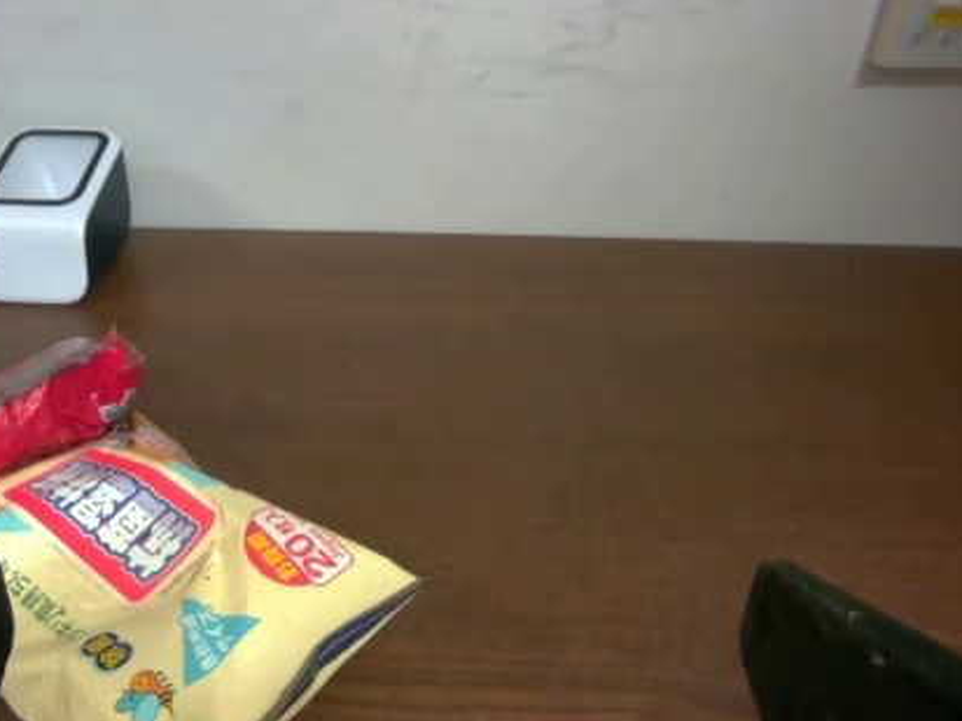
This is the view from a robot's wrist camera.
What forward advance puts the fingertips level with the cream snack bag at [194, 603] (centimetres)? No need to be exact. Around 12 cm.
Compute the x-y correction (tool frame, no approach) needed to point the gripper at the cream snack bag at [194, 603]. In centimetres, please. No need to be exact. 6 cm to the left, 12 cm down.
